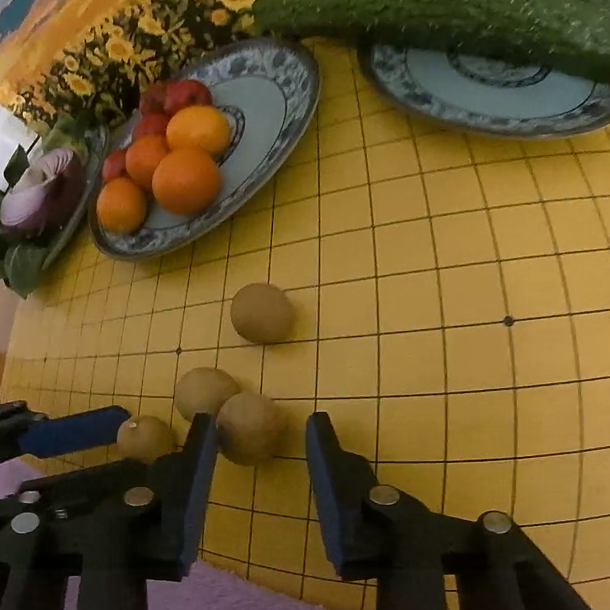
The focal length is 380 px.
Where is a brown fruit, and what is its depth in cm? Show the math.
Location: (252, 423)
Edges: (236, 464), (259, 394)
Apparent size = sqrt((259 - 236)^2 + (464 - 394)^2) = 74 px
Actual size ≈ 2.6 cm
Depth = focal length * actual size / apparent size = 380 * 2.6 / 74 = 13.4 cm
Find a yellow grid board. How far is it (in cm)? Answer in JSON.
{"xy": [502, 333], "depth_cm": 10.9}
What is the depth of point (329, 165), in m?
0.17
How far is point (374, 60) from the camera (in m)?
0.16
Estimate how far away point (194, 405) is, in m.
0.14
